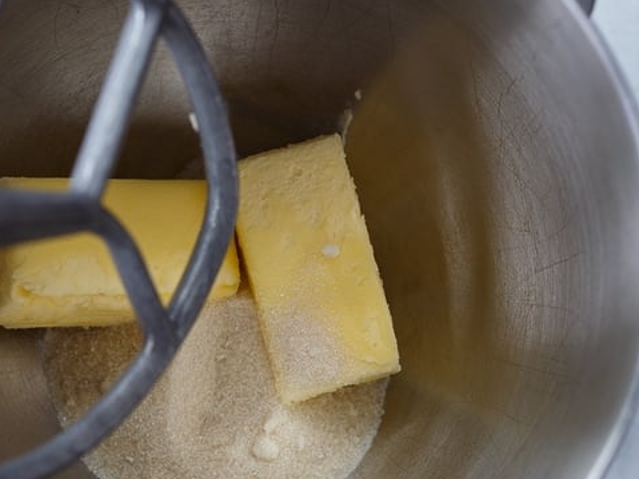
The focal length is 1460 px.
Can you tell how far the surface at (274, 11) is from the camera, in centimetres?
The surface at (274, 11) sits about 47.4 centimeters away.
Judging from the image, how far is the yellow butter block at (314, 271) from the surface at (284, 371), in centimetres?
It's about 3.4 centimeters.
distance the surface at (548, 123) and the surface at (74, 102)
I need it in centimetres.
Estimated: 15.2 centimeters.
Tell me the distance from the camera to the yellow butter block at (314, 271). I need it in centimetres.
That's 47.6 centimeters.
